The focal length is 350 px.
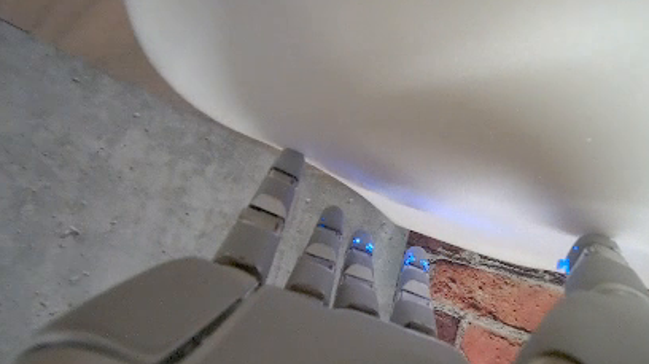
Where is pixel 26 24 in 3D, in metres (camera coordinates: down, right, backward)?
(-0.105, -0.216, -0.330)

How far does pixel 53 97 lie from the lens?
35.0 centimetres

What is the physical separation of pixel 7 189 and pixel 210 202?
156 mm

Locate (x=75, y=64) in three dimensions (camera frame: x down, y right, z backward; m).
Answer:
(-0.087, -0.202, -0.359)

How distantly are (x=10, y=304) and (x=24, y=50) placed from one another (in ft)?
0.619

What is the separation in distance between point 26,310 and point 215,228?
6.49 inches

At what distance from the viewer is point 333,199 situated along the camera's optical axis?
21.51 inches

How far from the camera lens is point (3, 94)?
0.333 meters

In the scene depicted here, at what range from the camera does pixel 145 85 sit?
1.253ft

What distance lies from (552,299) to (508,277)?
0.063 meters

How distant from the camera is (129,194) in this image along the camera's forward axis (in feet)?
1.267

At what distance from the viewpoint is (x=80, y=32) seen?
0.312 metres

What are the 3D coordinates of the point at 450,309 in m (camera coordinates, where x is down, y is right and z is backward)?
(0.174, 0.187, -0.483)

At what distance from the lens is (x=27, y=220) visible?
343 millimetres

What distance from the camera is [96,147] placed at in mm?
369

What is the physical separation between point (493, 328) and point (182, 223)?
403 millimetres

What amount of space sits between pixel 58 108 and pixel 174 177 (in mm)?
100

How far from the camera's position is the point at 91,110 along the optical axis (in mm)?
366
